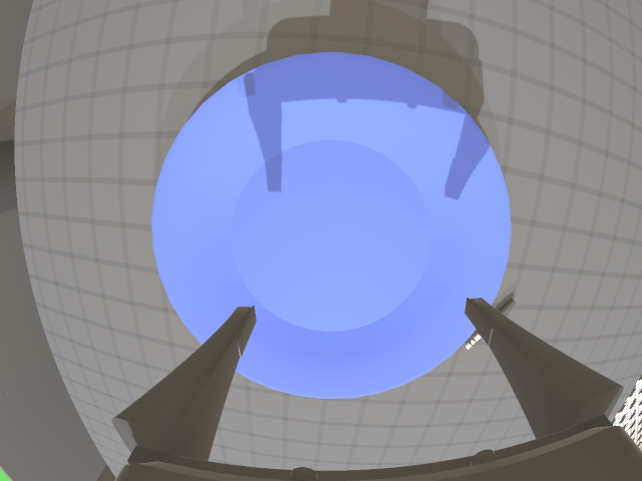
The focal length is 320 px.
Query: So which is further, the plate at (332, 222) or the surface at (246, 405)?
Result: I'd go with the surface at (246, 405).
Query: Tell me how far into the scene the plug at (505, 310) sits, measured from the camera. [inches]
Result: Estimated at 7.5 in.
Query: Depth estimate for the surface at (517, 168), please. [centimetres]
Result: Looks like 17.0 cm.
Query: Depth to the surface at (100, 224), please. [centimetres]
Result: Depth: 19.6 cm.
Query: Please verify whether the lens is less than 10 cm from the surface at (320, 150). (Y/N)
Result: N.
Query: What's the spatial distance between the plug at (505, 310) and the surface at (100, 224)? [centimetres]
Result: About 29.7 cm apart.
